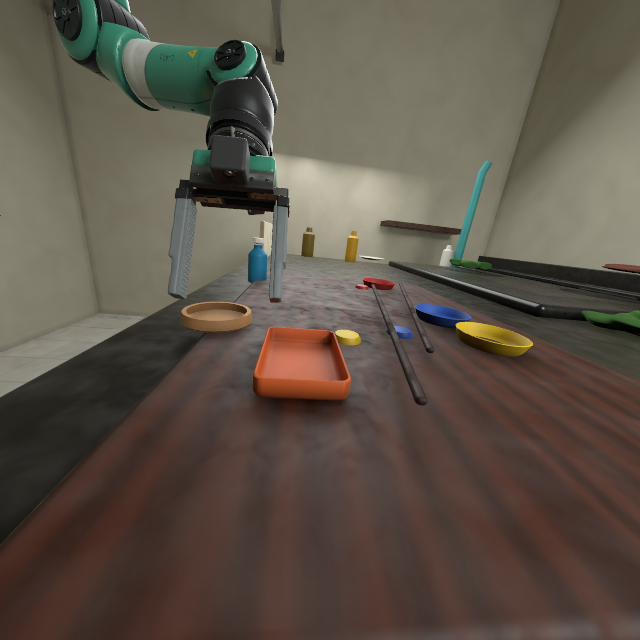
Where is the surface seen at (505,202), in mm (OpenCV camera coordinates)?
(1909, -1209, 2590)

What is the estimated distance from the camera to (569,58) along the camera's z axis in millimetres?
2056

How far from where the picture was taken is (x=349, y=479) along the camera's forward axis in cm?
16.0

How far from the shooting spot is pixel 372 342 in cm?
38.2

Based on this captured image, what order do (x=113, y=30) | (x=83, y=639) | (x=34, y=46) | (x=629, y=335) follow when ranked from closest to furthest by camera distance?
(x=83, y=639)
(x=113, y=30)
(x=629, y=335)
(x=34, y=46)

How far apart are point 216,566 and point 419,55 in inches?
131.85

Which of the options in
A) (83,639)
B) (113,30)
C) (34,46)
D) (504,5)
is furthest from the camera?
(504,5)

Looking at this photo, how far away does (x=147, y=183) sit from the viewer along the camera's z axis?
7.748 feet

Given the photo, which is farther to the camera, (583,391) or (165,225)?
(165,225)

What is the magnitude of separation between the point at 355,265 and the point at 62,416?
68.46 inches

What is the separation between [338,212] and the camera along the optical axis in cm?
257.6

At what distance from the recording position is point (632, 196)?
159.9 centimetres

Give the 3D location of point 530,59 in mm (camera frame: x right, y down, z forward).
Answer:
(1914, -2369, 2289)

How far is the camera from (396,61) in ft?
7.27

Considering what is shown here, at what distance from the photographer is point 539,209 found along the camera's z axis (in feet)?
7.27

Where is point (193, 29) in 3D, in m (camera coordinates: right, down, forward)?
(-1.027, -2.359, 2.044)

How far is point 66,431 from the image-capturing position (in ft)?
0.66

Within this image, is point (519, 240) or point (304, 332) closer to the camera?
point (304, 332)

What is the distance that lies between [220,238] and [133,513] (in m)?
2.77

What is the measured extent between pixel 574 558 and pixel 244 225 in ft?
9.16

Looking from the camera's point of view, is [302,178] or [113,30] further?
[302,178]

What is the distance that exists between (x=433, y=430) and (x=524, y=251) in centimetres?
287.3

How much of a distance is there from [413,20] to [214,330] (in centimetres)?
325.6
